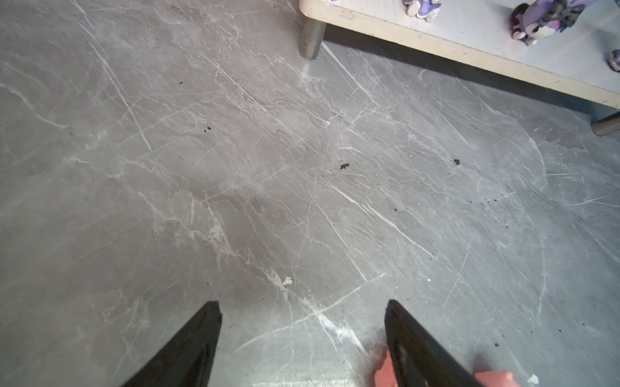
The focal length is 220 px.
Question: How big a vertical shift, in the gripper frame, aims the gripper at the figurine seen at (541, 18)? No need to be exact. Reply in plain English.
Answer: In the end effector frame, the vertical misalignment between the approach axis and the figurine seen at (541, 18) is 131 mm up.

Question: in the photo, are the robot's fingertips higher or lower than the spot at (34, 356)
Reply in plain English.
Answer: In the photo, the robot's fingertips appear higher than the spot at (34, 356).

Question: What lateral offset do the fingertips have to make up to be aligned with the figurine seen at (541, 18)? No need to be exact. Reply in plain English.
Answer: Compared with the fingertips, the figurine seen at (541, 18) sits off to the side by 232 mm right.

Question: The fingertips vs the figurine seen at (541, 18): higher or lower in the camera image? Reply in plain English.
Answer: In the camera image, the fingertips appear lower than the figurine seen at (541, 18).

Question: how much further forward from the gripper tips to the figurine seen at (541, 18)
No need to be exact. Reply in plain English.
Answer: The forward distance from the fingertips along the gripper's axis to the figurine seen at (541, 18) is 190 mm.

